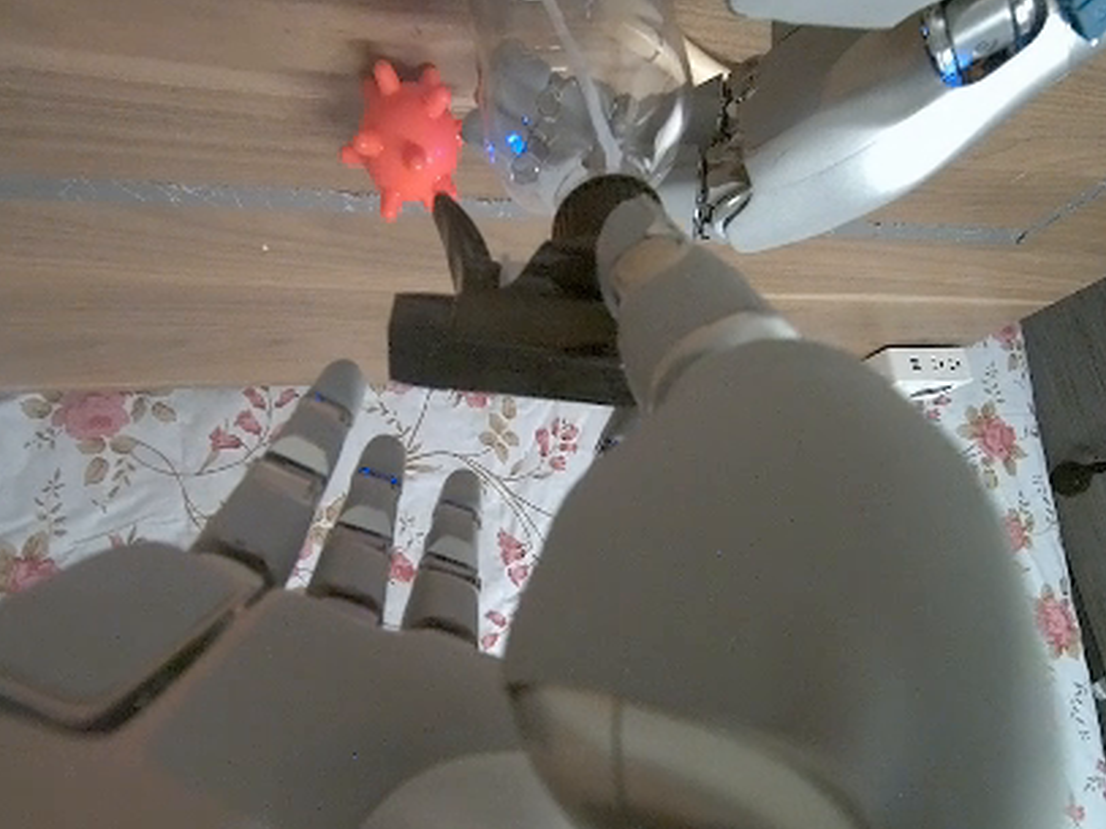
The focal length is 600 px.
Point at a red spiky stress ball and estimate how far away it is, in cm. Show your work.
Position in the image: (400, 148)
Edge pixels: (353, 136), (461, 148)
Size in pixels = √((461 - 353)² + (148 - 136)²) = 109 px
True size ≈ 5.3 cm
Distance = focal length · true size / size in pixels = 600 · 5.3 / 109 = 29.2 cm
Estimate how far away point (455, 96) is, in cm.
32.5
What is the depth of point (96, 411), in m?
0.568
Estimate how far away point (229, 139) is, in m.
0.327
